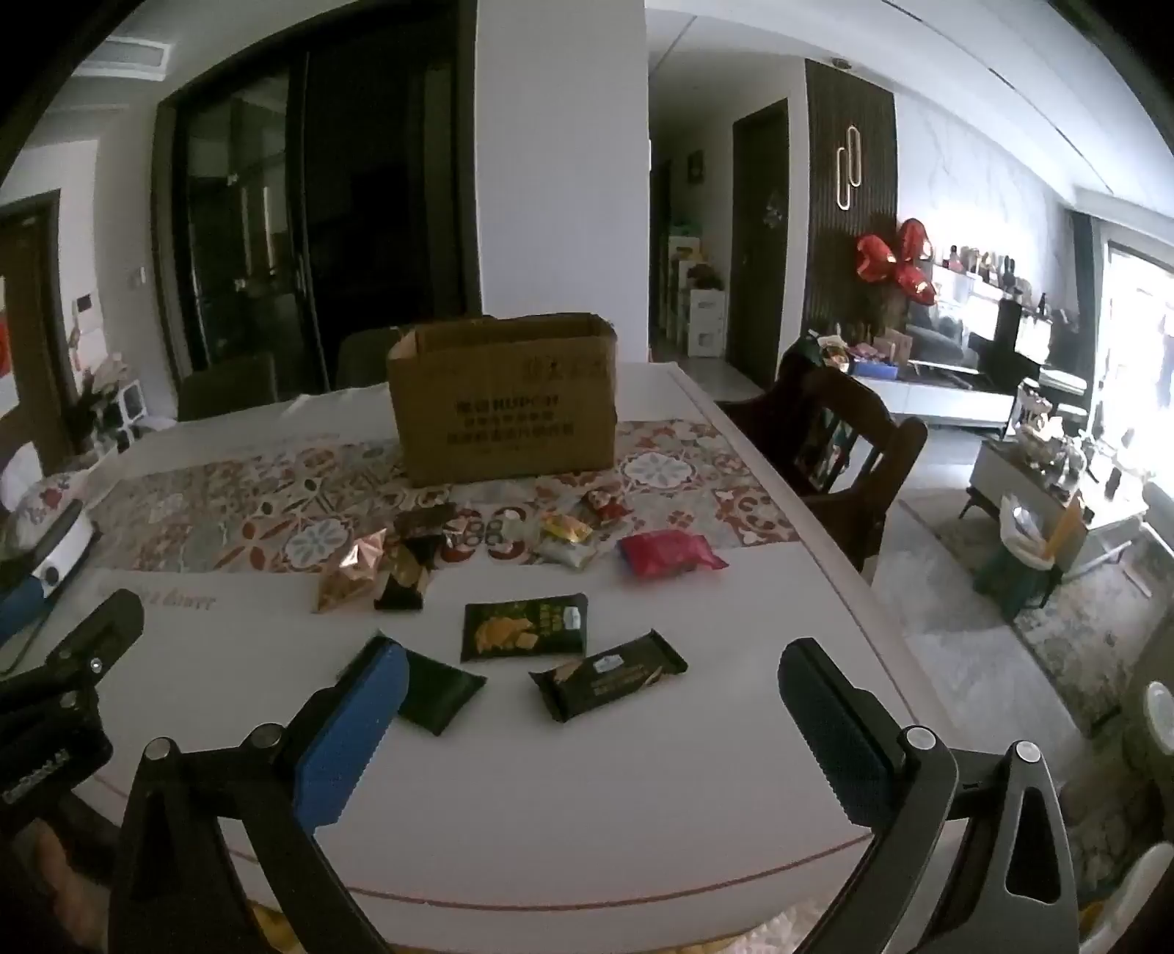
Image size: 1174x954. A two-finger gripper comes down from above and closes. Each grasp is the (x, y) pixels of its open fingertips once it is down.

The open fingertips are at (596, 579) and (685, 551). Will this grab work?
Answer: No

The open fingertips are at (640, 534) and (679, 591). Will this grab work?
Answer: Yes

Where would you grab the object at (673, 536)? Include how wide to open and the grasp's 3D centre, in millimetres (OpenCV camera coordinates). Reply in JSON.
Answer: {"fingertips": [[621, 573], [731, 569]], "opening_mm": 89, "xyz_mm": [66, 53, 352]}

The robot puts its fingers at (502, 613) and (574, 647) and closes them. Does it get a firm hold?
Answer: No

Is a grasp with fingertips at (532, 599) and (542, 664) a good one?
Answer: Yes

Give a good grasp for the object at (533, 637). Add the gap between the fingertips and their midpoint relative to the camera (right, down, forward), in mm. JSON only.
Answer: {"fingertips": [[526, 597], [526, 669]], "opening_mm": 68, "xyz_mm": [-47, 88, 306]}

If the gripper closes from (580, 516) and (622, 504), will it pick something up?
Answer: Yes

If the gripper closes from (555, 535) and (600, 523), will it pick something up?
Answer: No

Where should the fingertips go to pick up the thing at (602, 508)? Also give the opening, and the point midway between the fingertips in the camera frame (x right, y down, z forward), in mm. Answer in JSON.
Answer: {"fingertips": [[572, 520], [635, 504]], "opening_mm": 65, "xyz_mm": [10, 6, 426]}

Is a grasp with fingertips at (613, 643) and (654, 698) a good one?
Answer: Yes

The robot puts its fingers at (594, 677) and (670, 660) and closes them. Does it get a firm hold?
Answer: No

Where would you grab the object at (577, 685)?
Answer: [[605, 643], [646, 706]]

